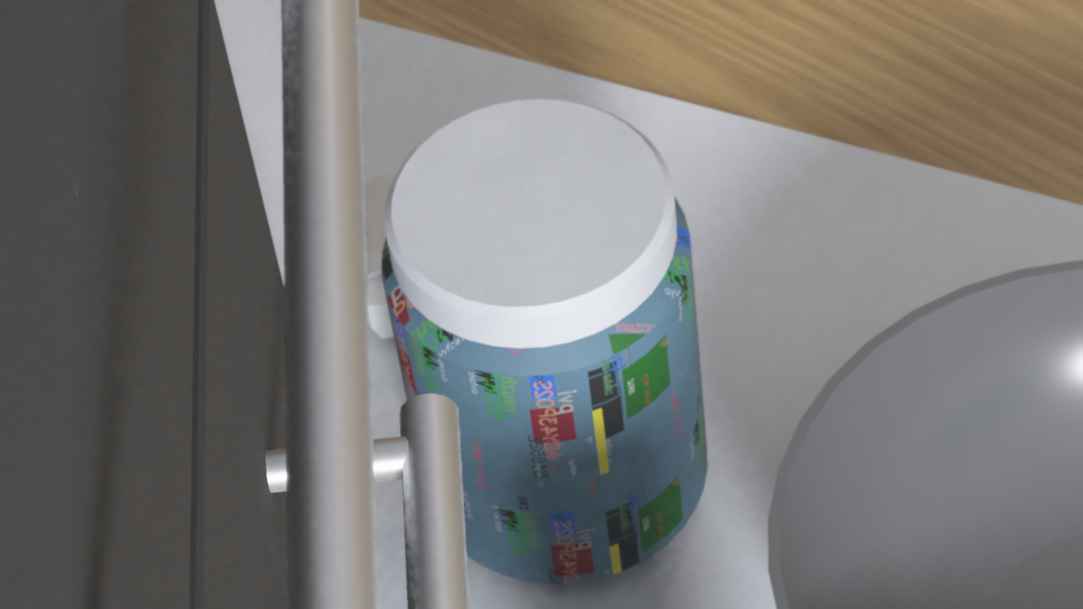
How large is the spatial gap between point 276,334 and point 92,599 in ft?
0.73

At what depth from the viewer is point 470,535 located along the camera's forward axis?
2.585ft

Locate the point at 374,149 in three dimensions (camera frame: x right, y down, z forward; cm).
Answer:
(-5.0, -4.6, 90.2)

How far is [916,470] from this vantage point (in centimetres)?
78.6

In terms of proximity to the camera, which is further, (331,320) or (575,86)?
(575,86)

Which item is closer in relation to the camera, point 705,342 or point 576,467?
point 576,467

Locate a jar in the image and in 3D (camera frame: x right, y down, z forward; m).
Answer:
(552, 333), at (0.003, 0.007, 0.715)

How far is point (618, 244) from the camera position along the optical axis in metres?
0.72

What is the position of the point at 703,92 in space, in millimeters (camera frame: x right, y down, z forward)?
(49, -64, 906)

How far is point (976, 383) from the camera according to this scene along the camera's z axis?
31.15 inches

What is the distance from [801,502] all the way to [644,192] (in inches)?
3.58

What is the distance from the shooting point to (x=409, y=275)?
0.72 metres

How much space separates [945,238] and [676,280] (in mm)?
151

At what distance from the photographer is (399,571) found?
31.67 inches

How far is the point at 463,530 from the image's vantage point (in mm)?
543

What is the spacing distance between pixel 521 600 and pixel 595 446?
0.07 metres

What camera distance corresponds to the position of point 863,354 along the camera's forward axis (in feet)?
2.53

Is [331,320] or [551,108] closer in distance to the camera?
[331,320]
